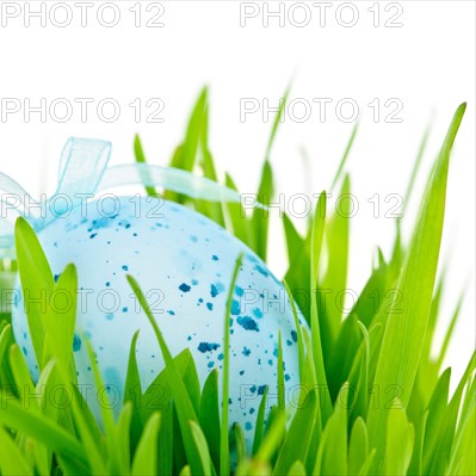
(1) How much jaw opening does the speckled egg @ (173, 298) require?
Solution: 3.8 centimeters
